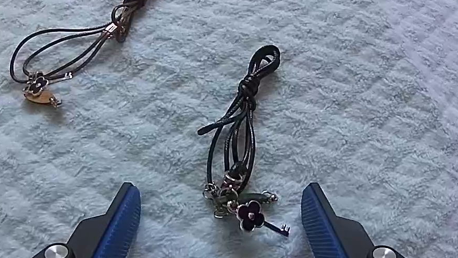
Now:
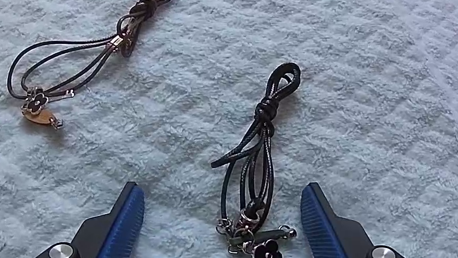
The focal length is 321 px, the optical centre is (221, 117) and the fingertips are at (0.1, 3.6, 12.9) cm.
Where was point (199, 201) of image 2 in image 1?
[187, 168]
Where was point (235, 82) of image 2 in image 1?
[220, 63]
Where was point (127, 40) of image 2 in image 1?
[121, 28]
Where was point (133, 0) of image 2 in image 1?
out of view
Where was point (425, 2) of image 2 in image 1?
out of view
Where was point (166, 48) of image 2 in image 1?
[157, 34]
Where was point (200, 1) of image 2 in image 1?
out of view
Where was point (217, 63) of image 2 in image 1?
[203, 47]
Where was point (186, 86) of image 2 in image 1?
[175, 67]
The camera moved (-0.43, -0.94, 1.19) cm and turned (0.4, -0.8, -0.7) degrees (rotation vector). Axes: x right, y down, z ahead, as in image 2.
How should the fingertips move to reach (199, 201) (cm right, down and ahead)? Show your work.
Match in image 1: (187, 168)
Lens distortion: small
Corrected for the turn = (187, 168) rotated by (-0.4, 0.8, 0.7) degrees = (191, 170)
Shift in y = 170 - 201 = -31 px
Pixels from centre = 170 - 117 = 53 px
Depth = (focal length · move down - pixels from centre · move ahead) / shift = (321 · (-0.94) - 53 · 1.19) / (-31) = (-301.74 - 63.07) / (-31) = -364.81 / (-31) = 11.8 cm
Right of the camera = (x - centre x) · depth / focal length = (199 - 221) · 11.8 / 321 = -0.8 cm
Down from the camera = (y - centre y) · depth / focal length = (201 - 117) · 11.8 / 321 = 3.1 cm
From the fingertips = (right, down, depth) - fingertips = (-0.8, 3.1, 11.8) - (0.1, 3.6, 12.9) = (-0.9, -0.5, -1.1) cm
If I closed now, would that point be between the fingertips? yes
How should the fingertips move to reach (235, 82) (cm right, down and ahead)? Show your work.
Match in image 1: (220, 63)
Lens distortion: small
Corrected for the turn = (220, 63) rotated by (-0.4, 0.8, 0.7) degrees = (225, 65)
Shift in y = 65 - 82 = -17 px
Pixels from centre = 65 - 117 = -52 px
Depth = (focal length · move down - pixels from centre · move ahead) / shift = (321 · (-0.94) - (-52) · 1.19) / (-17) = (-301.74 - (-61.88)) / (-17) = -239.86 / (-17) = 14.1 cm
Right of the camera = (x - centre x) · depth / focal length = (235 - 221) · 14.1 / 321 = 0.6 cm
Down from the camera = (y - centre y) · depth / focal length = (82 - 117) · 14.1 / 321 = -1.5 cm
From the fingertips = (right, down, depth) - fingertips = (0.6, -1.5, 14.1) - (0.1, 3.6, 12.9) = (0.5, -5.1, 1.2) cm
If I closed now, would that point be between the fingertips? no
